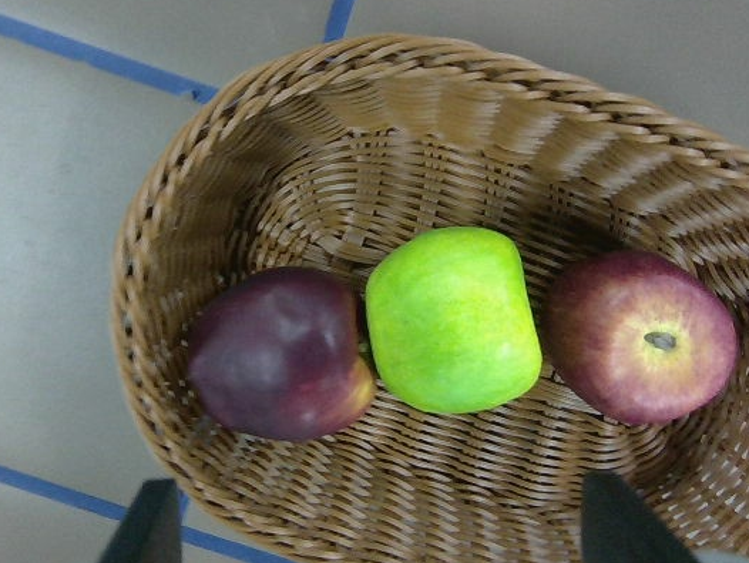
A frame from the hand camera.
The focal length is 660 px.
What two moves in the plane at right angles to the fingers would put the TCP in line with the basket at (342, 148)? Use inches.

left: 0.2 inches; up: 3.5 inches

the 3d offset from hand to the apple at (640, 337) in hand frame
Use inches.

right: 4.6 inches; up: 0.4 inches; forward: 4.5 inches

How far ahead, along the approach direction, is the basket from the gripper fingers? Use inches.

6.8 inches

